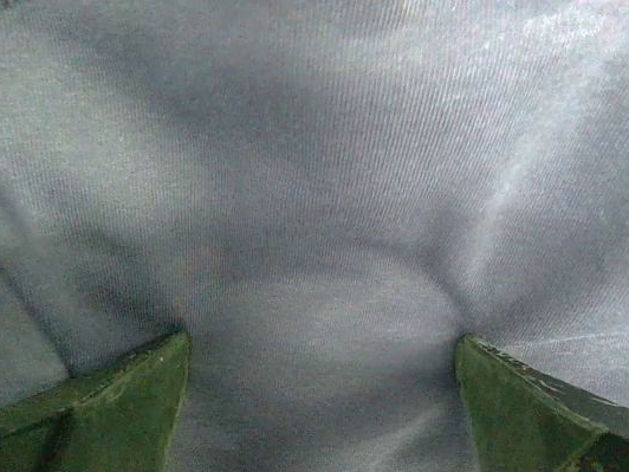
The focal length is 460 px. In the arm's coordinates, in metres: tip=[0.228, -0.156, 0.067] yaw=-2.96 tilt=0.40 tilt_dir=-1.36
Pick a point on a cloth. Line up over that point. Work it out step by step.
Cloth: at (337, 186)
Going straight down, the gripper lands at: (320, 348)
Offset right in the picture ≈ 0.005 m
Offset up in the picture ≈ 0.054 m
Picture right, in the arm's axes = (cos(yaw), sin(yaw)) = (cos(-2.96), sin(-2.96)) = (-0.984, -0.181)
Picture up, in the arm's axes = (-sin(yaw), cos(yaw)) = (0.181, -0.984)
Move = offset right × picture right + offset up × picture up = 0.005 × (-0.984, -0.181) + 0.054 × (0.181, -0.984) = (0.005, -0.054) m
Goal = tip + move = (0.228, -0.156) + (0.005, -0.054) = (0.233, -0.210) m
Length of the move = √(0.005² + (-0.054)²) = 0.054 m
Already lined up (within 0.02 m)? 0.054 ≥ 0.02, so no
